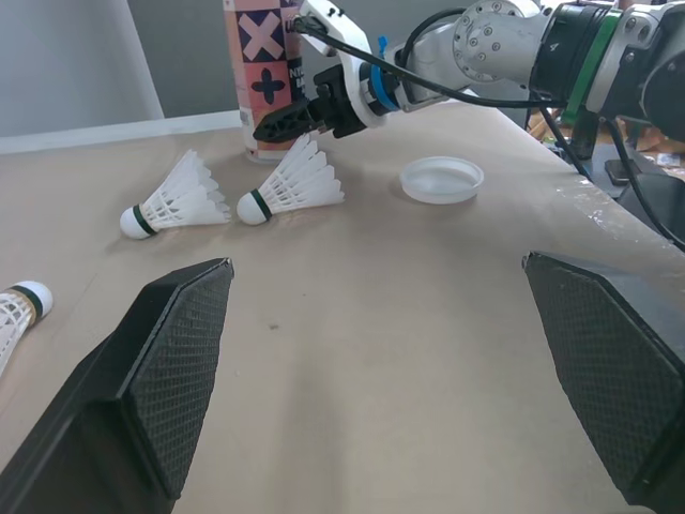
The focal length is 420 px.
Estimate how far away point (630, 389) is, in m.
0.06
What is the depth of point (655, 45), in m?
0.24
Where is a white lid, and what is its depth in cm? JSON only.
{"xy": [439, 181], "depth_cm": 36.4}
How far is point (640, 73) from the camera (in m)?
0.25
